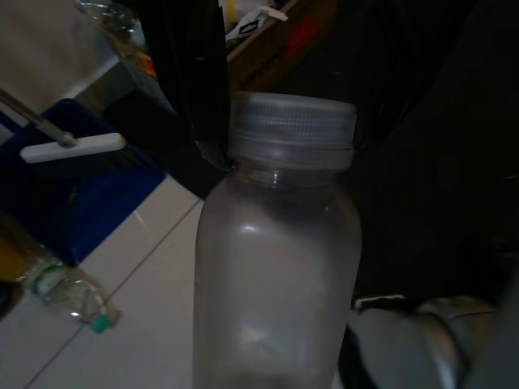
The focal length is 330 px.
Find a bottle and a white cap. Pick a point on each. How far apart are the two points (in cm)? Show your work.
Bottle: at (278, 235), depth: about 9.4 cm
White cap: at (287, 131), depth: about 8.0 cm
Gap in the image plane: about 2.7 cm
Depth gap = 9.4 - 8.0 = 1.4 cm
Straight-line distance = sqrt(gap in the image plane^2 + depth gap^2) = sqrt(2.7^2 + 1.4^2) = 3.0 cm
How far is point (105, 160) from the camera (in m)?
0.602
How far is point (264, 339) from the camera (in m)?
0.112
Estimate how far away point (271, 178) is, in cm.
8.7
